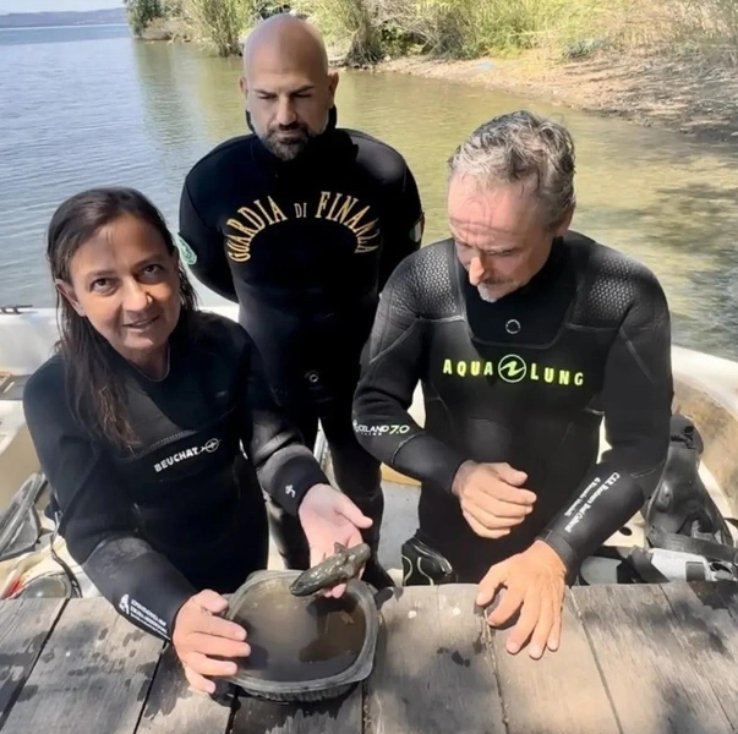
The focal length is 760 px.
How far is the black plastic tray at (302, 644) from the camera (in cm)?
101.7
